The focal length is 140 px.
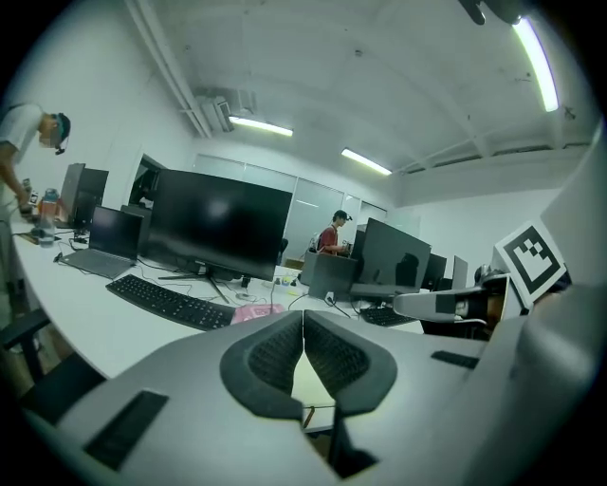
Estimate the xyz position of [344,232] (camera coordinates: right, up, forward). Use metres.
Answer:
(1.098, 0.224, 3.683)

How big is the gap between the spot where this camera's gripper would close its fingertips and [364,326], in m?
0.046

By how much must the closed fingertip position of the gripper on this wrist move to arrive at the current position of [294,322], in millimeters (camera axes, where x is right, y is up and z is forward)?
(-14, -6, -15)

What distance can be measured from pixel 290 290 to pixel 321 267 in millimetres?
212

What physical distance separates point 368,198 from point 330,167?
138.6 cm

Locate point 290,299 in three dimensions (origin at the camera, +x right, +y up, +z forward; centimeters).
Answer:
(-6.1, -29.4, 68.4)

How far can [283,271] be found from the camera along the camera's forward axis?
123.8cm

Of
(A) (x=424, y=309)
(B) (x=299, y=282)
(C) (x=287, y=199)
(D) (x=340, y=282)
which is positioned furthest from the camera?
(B) (x=299, y=282)

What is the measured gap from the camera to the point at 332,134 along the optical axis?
10.122 feet

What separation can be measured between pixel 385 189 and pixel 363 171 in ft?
2.949

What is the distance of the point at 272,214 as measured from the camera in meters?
0.554

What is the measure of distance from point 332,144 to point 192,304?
4.363 metres

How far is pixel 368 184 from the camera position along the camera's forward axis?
3.762 metres

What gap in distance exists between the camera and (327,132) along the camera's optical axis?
10.045 ft

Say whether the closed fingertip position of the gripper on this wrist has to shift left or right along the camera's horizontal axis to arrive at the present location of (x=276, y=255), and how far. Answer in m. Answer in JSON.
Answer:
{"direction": "left", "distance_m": 0.114}

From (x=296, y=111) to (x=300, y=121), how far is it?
0.289 metres

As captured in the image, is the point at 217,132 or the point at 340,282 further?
the point at 217,132

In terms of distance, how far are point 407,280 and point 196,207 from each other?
1.174m

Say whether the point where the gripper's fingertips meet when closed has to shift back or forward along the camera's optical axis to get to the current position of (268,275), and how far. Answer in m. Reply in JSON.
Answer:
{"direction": "forward", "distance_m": 0.460}

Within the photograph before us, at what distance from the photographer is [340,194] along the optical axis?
11.895 feet

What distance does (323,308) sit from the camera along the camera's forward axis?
0.650m

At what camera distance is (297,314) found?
0.332 ft

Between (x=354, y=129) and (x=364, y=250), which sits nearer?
(x=364, y=250)

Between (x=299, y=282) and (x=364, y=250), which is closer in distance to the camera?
(x=364, y=250)

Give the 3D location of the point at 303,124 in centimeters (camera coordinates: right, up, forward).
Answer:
(2.6, 283.9, 296.4)

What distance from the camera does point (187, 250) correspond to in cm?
51.4

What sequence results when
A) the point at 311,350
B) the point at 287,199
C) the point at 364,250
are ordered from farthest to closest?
the point at 364,250
the point at 287,199
the point at 311,350
